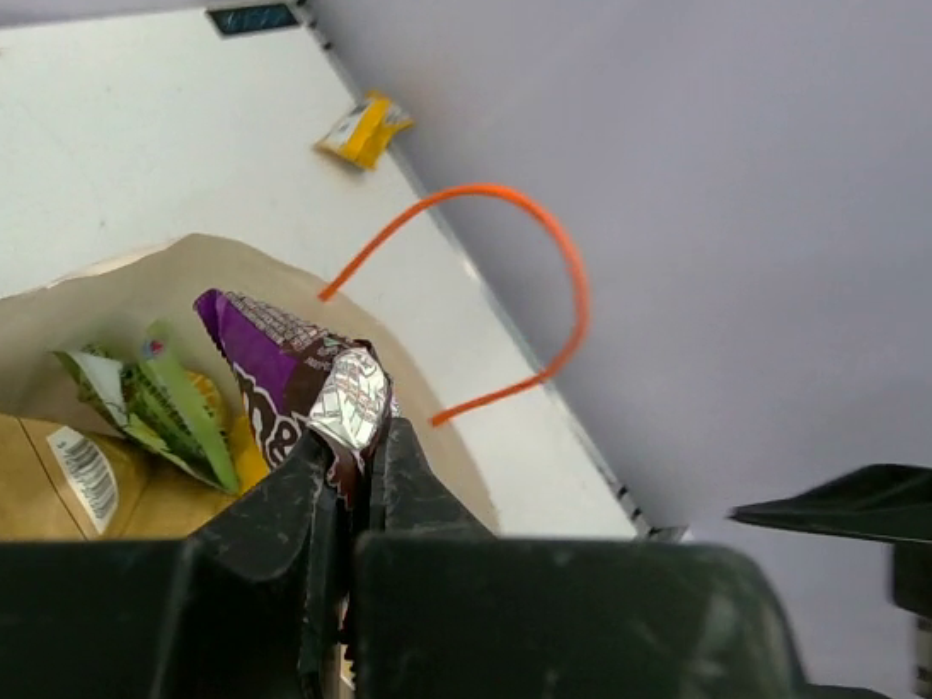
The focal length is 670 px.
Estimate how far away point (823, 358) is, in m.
0.59
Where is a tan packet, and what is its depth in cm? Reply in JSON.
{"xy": [9, 478], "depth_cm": 23.5}
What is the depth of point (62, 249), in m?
0.49
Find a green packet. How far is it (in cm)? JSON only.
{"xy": [161, 404], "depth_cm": 30.9}
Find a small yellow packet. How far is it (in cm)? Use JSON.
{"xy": [362, 135], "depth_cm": 67.4}
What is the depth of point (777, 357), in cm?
61.4
